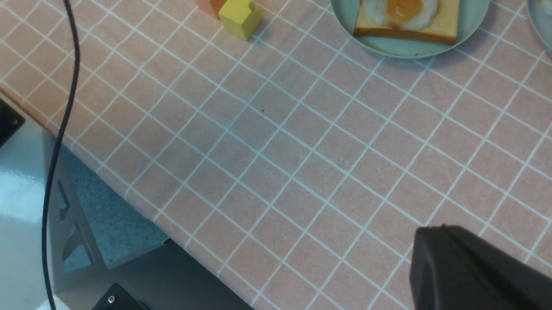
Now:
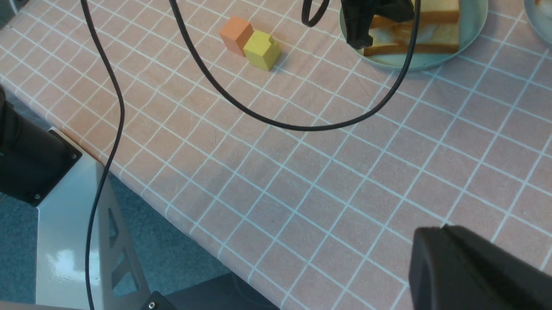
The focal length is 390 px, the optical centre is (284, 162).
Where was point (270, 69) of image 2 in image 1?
[248, 38]
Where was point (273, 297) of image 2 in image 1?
[244, 295]
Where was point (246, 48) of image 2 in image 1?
[222, 13]
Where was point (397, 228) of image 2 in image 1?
[376, 232]
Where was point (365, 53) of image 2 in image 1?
[354, 33]
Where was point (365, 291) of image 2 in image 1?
[339, 294]
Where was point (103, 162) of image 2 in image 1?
[52, 132]
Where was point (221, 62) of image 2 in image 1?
[191, 23]
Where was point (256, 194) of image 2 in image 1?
[229, 183]
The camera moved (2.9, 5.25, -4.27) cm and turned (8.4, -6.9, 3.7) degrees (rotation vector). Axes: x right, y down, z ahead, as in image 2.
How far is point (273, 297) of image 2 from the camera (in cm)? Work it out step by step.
Same point in image 1: (244, 295)
Lens distortion: small
With the camera's turn undone = (244, 295) rotated by (-8.4, 6.9, -3.7) degrees = (301, 363)
Parallax in y = 363 - 297 = 66 px
Pixels from centre = 363 - 162 = 201 px
Depth = (focal length · move down - pixels from centre · move ahead) / parallax = (390 · 5.25 - 201 · (-4.27)) / 66 = (2047.5 - (-858.27)) / 66 = 2905.77 / 66 = 44.0 cm
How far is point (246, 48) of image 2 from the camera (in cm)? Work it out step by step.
Same point in image 1: (222, 13)
Lens distortion: small
With the camera's turn undone = (222, 13) rotated by (-8.4, 6.9, -3.7) degrees = (264, 79)
Parallax in y = 79 - 48 = 31 px
Pixels from centre = 79 - 162 = -83 px
Depth = (focal length · move down - pixels from centre · move ahead) / parallax = (390 · 5.25 - (-83) · (-4.27)) / 31 = (2047.5 - 354.41) / 31 = 1693.09 / 31 = 54.6 cm
